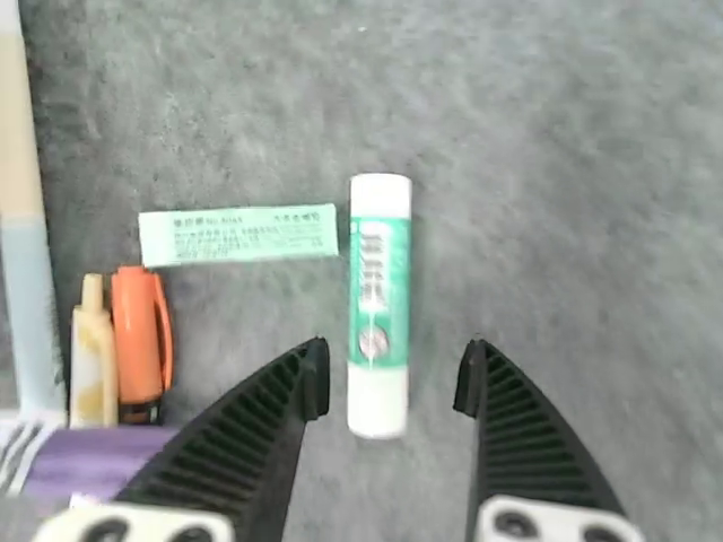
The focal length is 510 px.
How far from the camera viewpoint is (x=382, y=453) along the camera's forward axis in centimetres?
17.9

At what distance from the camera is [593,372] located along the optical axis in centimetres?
19.1

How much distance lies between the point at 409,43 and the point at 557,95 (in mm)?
58

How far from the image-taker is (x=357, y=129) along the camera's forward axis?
17.9 centimetres

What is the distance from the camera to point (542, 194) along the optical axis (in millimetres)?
189

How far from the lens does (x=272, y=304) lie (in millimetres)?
173

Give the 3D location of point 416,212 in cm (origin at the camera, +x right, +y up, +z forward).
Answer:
(1.6, 2.1, 18.1)

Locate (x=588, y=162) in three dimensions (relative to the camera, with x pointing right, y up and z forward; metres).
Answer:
(0.081, 0.041, 0.192)

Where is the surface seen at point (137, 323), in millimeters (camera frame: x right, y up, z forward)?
(-73, -16, 158)

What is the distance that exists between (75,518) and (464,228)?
0.145 metres

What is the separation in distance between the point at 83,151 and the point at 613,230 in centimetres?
18.8

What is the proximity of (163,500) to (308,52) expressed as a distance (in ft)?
0.488

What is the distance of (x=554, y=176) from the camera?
0.622ft

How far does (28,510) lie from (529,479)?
0.528ft

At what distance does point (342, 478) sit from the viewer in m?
0.177

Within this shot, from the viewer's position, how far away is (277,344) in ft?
0.570

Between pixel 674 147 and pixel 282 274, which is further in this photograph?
pixel 674 147

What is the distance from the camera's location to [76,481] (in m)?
0.137

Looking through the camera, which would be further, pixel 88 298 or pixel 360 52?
pixel 360 52

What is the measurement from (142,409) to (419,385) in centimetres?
9.1

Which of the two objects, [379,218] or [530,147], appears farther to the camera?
[530,147]
